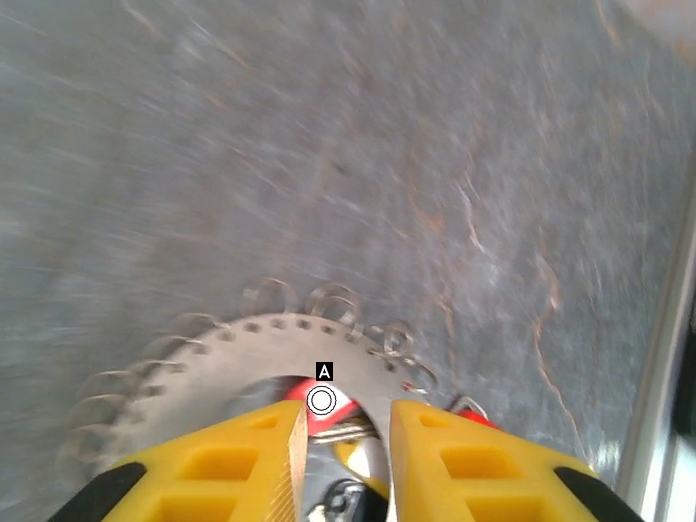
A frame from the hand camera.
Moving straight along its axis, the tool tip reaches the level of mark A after 3 in.
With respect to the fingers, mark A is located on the left.
